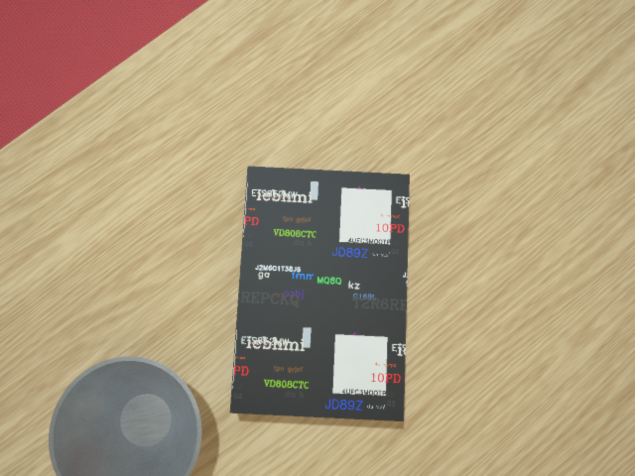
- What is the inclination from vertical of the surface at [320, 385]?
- 90°.
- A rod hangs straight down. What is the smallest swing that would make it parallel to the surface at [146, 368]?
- 32°.
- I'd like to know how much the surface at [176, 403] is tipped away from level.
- 51°.
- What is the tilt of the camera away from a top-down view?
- 8°.
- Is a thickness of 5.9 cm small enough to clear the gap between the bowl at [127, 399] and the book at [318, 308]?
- Nope.
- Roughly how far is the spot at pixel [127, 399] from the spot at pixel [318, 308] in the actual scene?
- 21.4 cm.
